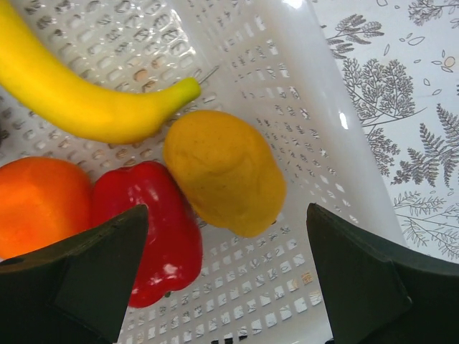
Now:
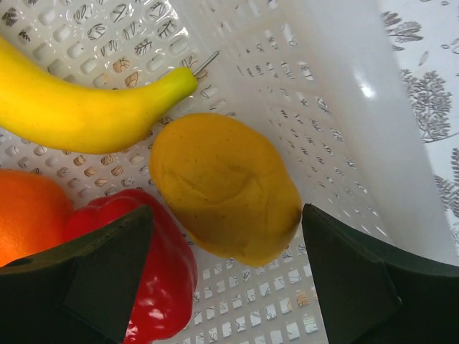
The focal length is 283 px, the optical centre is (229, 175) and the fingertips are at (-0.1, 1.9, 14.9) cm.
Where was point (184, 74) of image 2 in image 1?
[191, 83]
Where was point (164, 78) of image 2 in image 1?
[174, 86]
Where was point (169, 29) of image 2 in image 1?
[180, 47]
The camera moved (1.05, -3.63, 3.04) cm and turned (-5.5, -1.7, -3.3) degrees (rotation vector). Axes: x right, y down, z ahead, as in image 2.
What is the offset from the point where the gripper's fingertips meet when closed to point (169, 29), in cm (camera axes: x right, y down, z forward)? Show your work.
In image 1: (180, 47)
Lens distortion: small
Without the rotation = (180, 47) rotated by (5.5, 1.7, 3.3) degrees = (195, 11)
Shift in x = 195 - 169 = 26 px
Pixels from centre = 195 - 229 = -34 px
Depth = (focal length * move right - pixels from centre * move ahead) / shift = (283 * 1.05 - (-34) * 3.04) / 26 = (297.15 - (-103.36)) / 26 = 400.51 / 26 = 15.4 cm
Right of the camera: about -3.3 cm
Down from the camera: about -8.1 cm
Offset = (right, down, depth) - fingertips = (-3.3, -8.1, 15.4) - (-0.1, 1.9, 14.9) = (-3.2, -10.0, 0.5) cm
Between the fingers? no
